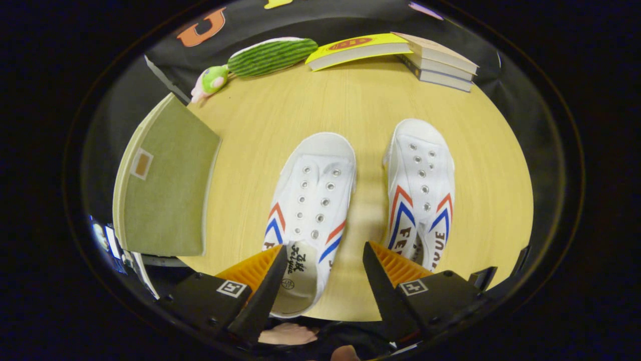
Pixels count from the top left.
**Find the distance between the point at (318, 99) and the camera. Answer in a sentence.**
From the lens, the point at (318, 99) is about 27.3cm away.

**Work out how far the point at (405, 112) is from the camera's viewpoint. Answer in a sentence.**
The estimated depth of the point at (405, 112) from the camera is 22.5cm.

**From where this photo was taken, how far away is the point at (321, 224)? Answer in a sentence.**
Relative to the camera, the point at (321, 224) sits at a depth of 14.5cm.

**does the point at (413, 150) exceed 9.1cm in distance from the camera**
yes

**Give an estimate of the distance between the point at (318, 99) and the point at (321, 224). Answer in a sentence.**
The distance separating the point at (318, 99) and the point at (321, 224) is roughly 26.4cm.

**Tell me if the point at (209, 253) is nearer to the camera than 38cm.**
yes

